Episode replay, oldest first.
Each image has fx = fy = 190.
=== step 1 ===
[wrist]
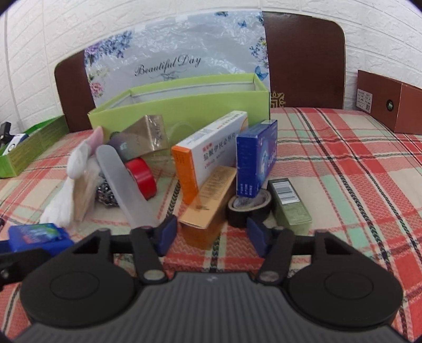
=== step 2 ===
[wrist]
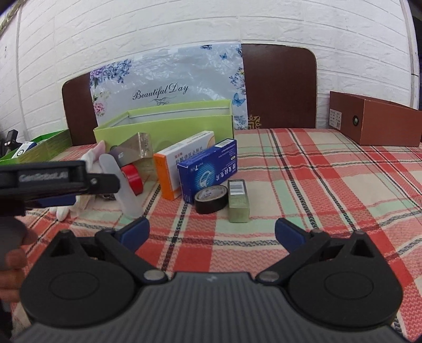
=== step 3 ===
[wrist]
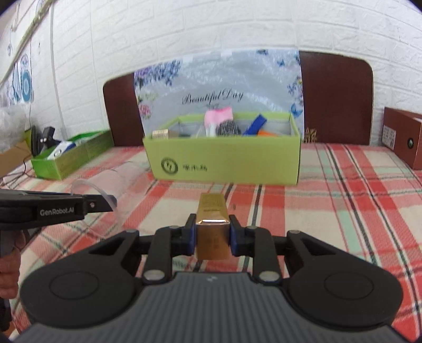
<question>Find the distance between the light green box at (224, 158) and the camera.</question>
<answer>320 mm, roughly.</answer>
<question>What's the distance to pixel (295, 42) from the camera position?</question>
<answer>Depth: 389 mm.</answer>
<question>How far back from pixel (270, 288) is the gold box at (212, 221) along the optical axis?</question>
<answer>Just about 67 mm.</answer>
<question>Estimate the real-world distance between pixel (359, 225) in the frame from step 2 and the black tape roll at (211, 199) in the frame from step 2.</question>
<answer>Straight line: 189 mm.</answer>
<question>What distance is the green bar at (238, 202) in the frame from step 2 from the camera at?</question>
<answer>The camera is 216 mm from the green bar at (238, 202) in the frame from step 2.</answer>
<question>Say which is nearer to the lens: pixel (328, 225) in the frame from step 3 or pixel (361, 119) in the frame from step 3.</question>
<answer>That's pixel (328, 225) in the frame from step 3.</answer>
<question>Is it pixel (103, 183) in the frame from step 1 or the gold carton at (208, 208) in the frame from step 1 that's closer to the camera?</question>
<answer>The gold carton at (208, 208) in the frame from step 1 is closer to the camera.</answer>
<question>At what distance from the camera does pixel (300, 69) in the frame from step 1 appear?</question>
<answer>387 mm, roughly.</answer>
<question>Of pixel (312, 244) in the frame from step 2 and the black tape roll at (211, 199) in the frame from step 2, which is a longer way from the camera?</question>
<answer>The black tape roll at (211, 199) in the frame from step 2 is the more distant one.</answer>
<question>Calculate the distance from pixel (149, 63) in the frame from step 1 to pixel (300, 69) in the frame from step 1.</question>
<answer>That's roughly 363 mm.</answer>
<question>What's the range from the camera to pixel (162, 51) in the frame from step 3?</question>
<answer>496 mm.</answer>
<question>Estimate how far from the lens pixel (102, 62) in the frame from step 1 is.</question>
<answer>The depth is 409 mm.</answer>
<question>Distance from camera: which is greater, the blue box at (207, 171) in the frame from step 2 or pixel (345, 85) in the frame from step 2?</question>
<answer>pixel (345, 85) in the frame from step 2</answer>
